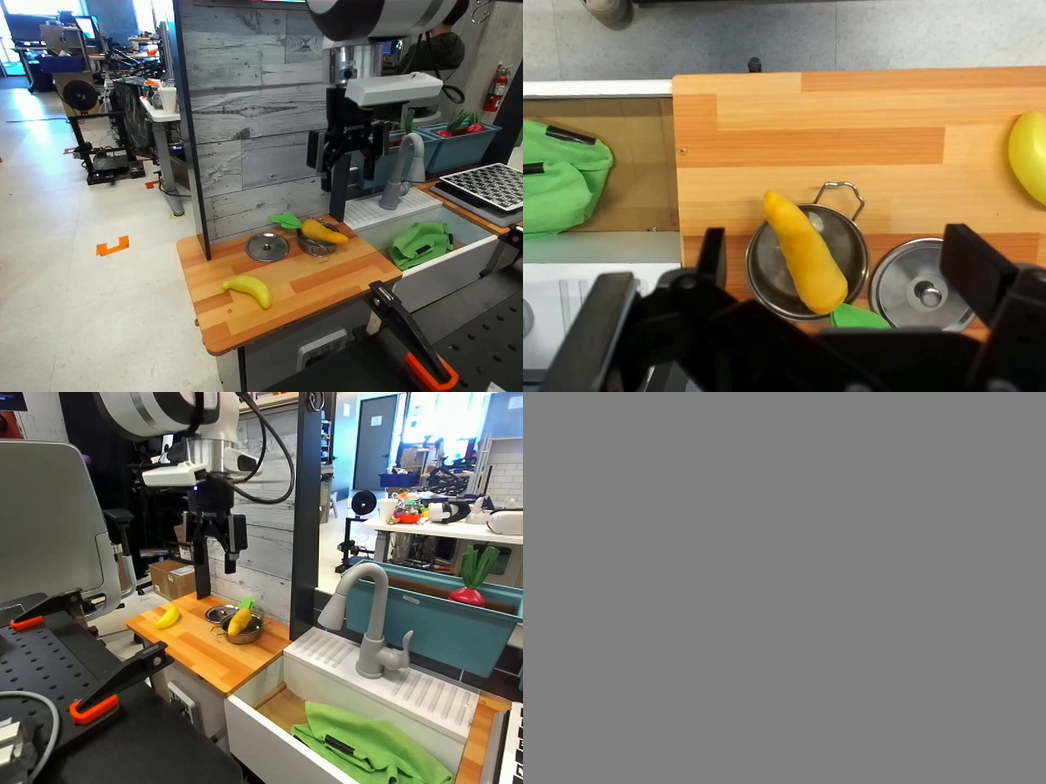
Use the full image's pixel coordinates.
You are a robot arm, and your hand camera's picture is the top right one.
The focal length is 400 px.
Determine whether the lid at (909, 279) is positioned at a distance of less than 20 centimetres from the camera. no
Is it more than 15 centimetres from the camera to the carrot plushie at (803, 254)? yes
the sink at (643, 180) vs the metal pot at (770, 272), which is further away sink
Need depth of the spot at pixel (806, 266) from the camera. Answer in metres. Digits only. 0.304
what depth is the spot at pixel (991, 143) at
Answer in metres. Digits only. 0.344
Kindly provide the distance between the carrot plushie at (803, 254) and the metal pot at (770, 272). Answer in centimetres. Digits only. 5.7
